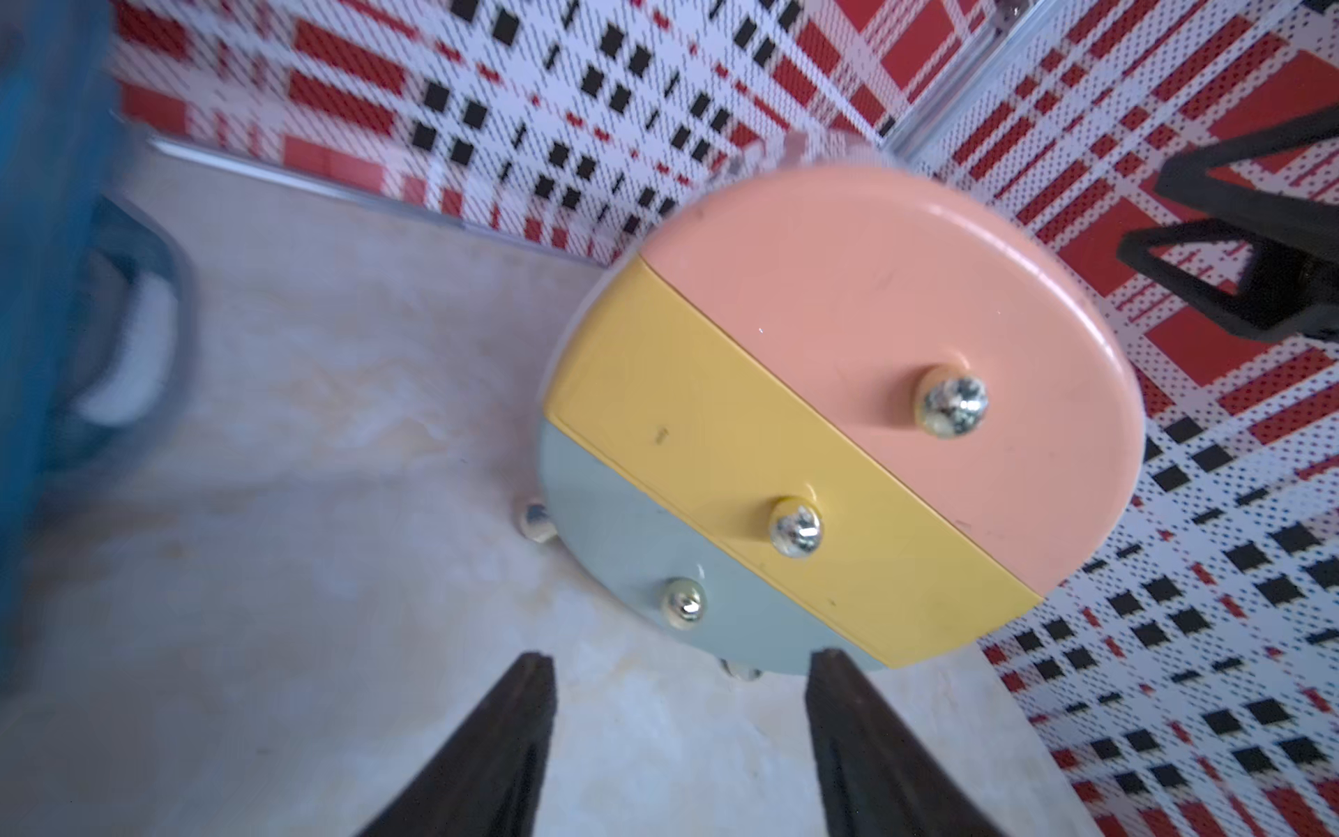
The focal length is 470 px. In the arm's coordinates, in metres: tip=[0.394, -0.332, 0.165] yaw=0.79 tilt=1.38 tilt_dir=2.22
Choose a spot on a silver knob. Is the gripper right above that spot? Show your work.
Silver knob: pixel (950, 402)
Spot straight below the gripper: (436, 834)
Error right in the picture ≈ 0.068 m
Error up in the picture ≈ 0.075 m
Picture right, in the arm's axes = (cos(yaw), sin(yaw)) = (cos(0.79), sin(0.79)) = (0.704, 0.710)
Picture up, in the arm's axes = (-sin(yaw), cos(yaw)) = (-0.710, 0.704)
Move = error right × picture right + error up × picture up = 0.068 × (0.704, 0.710) + 0.075 × (-0.710, 0.704) = (-0.005, 0.101) m
Goal = tip + move = (0.394, -0.332) + (-0.005, 0.101) = (0.389, -0.231) m
Length of the move = √((-0.005)² + 0.101²) = 0.101 m
Lined up (within 0.02 m)? 0.101 ≥ 0.02, so no
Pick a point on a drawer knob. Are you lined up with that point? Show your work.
Drawer knob: pixel (797, 524)
Spot straight below the gripper: (436, 834)
Error right in the picture ≈ 0.068 m
Error up in the picture ≈ 0.074 m
Picture right, in the arm's axes = (cos(yaw), sin(yaw)) = (cos(0.79), sin(0.79)) = (0.704, 0.710)
Picture up, in the arm's axes = (-sin(yaw), cos(yaw)) = (-0.710, 0.704)
Move = error right × picture right + error up × picture up = 0.068 × (0.704, 0.710) + 0.074 × (-0.710, 0.704) = (-0.005, 0.100) m
Goal = tip + move = (0.394, -0.332) + (-0.005, 0.100) = (0.389, -0.232) m
Length of the move = √((-0.005)² + 0.100²) = 0.100 m
Lined up (within 0.02 m)? 0.100 ≥ 0.02, so no
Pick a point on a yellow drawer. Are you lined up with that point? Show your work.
Yellow drawer: pixel (657, 396)
Spot straight below the gripper: (436, 834)
Error right in the picture ≈ 0.000 m
Error up in the picture ≈ 0.100 m
Picture right, in the arm's axes = (cos(yaw), sin(yaw)) = (cos(0.79), sin(0.79)) = (0.704, 0.710)
Picture up, in the arm's axes = (-sin(yaw), cos(yaw)) = (-0.710, 0.704)
Move = error right × picture right + error up × picture up = 0.000 × (0.704, 0.710) + 0.100 × (-0.710, 0.704) = (-0.071, 0.070) m
Goal = tip + move = (0.394, -0.332) + (-0.071, 0.070) = (0.323, -0.262) m
Length of the move = √((-0.071)² + 0.070²) = 0.100 m
Lined up (within 0.02 m)? 0.100 ≥ 0.02, so no
